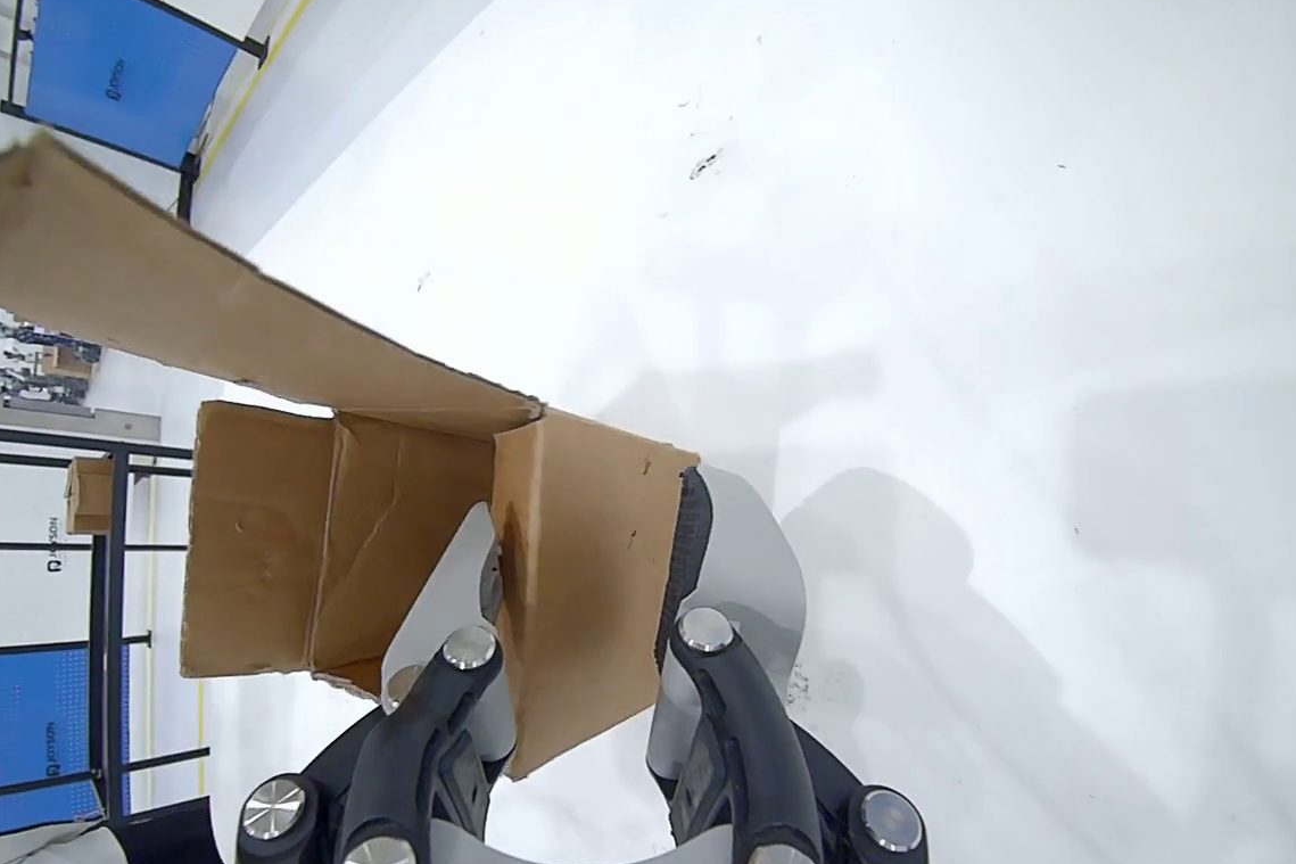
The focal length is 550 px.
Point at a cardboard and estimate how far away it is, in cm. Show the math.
Pixel: (87, 485)
Edges: (88, 458), (88, 534)
Span in pixels = 534 − 458 = 76 px
True span ≈ 15.3 cm
Depth = focal length × true span ÷ span in pixels = 550 × 15.3 ÷ 76 = 110.7 cm
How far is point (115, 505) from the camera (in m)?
1.064
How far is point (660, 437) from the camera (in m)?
0.194
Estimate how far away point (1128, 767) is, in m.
0.104
